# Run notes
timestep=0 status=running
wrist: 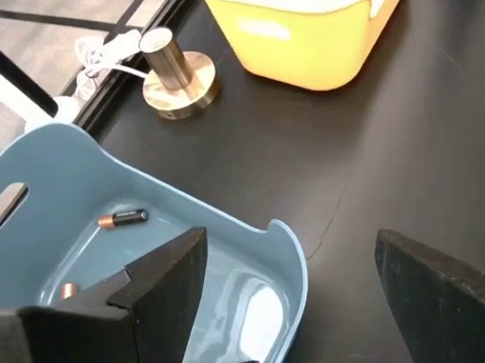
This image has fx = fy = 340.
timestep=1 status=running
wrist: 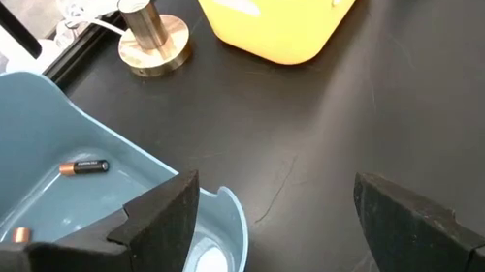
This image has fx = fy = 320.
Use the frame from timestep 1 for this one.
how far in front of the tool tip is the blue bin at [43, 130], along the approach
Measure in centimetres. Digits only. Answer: 21.6
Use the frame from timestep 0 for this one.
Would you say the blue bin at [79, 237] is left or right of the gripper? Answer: left
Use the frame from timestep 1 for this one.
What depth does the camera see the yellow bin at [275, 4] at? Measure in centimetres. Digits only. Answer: 33.6
